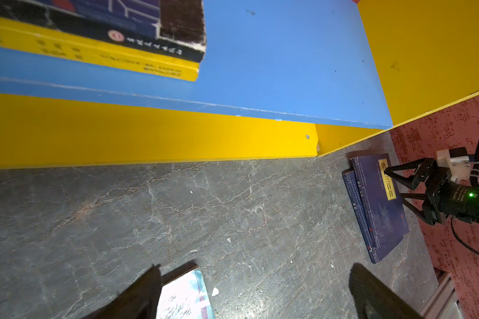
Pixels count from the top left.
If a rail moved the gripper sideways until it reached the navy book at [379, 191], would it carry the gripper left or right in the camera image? right
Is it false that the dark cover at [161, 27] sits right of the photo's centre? yes
